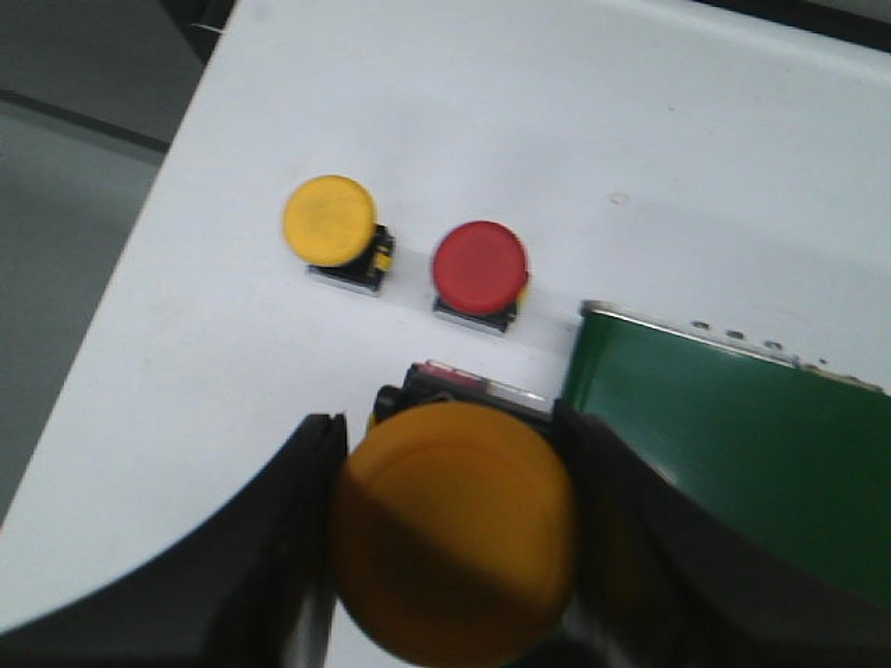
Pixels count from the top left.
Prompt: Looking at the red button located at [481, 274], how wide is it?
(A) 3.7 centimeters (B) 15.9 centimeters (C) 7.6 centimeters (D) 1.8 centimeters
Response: A

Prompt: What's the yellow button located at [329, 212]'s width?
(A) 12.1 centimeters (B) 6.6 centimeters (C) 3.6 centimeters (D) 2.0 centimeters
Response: C

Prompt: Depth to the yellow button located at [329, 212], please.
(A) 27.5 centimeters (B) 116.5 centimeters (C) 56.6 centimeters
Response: A

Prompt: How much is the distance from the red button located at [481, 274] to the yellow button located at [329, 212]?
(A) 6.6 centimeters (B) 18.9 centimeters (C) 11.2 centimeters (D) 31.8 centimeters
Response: A

